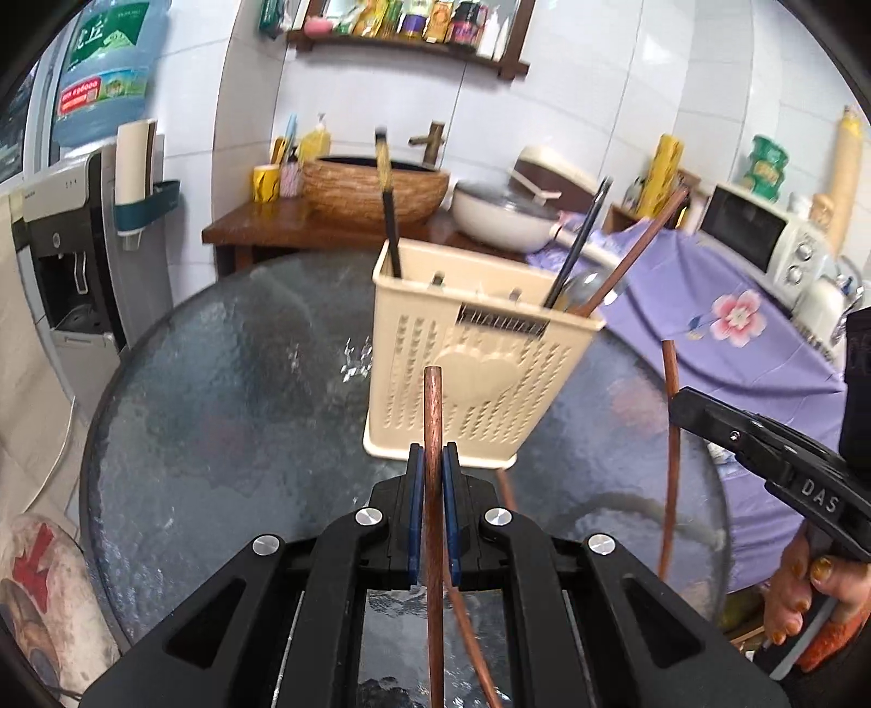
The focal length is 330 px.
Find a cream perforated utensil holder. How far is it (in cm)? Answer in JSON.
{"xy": [464, 313], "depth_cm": 18.2}
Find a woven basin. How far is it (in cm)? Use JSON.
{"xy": [343, 188], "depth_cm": 63.5}
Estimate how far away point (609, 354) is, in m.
0.50
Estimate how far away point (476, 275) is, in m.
0.24
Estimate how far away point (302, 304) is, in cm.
42.3
